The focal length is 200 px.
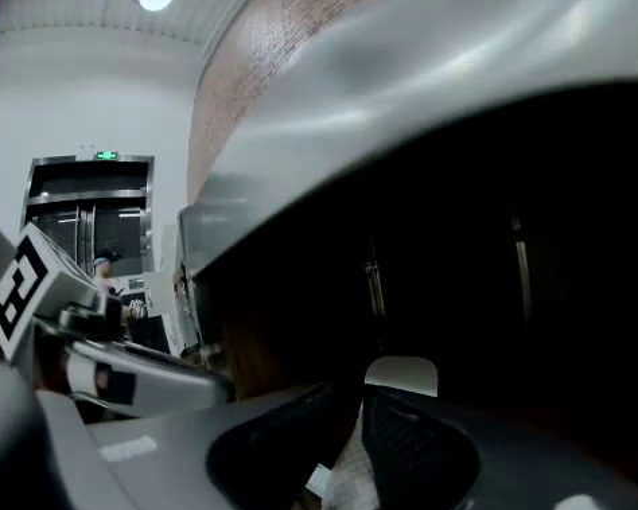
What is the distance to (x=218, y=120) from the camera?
182.8 cm

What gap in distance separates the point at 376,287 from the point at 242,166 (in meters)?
0.479

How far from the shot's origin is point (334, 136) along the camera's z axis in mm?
67

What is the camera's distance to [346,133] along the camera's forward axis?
64 mm

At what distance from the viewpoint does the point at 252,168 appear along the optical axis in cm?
10.8

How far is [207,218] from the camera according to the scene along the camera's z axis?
0.557 feet

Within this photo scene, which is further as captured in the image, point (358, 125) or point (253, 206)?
point (253, 206)

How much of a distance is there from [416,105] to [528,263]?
43.3 cm

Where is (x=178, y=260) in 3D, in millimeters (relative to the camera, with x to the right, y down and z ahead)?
(-519, 7, 695)

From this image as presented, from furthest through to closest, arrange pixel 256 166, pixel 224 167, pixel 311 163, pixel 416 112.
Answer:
pixel 224 167, pixel 256 166, pixel 311 163, pixel 416 112

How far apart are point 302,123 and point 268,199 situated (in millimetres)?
39

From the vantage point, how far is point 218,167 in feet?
0.490

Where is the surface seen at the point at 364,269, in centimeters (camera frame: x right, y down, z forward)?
(12.3, 3.9, 54.8)

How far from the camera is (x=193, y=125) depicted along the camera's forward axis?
289.6 cm

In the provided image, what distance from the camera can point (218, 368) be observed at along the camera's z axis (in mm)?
235

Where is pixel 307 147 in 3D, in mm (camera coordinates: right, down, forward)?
(-5, -41, 76)

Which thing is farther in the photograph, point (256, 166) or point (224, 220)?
point (224, 220)

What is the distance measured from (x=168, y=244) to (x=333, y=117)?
7.772ft

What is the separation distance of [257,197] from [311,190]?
0.131ft

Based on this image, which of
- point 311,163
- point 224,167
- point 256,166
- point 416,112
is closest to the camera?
point 416,112

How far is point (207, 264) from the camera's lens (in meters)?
0.183

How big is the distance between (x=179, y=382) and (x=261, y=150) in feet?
0.439
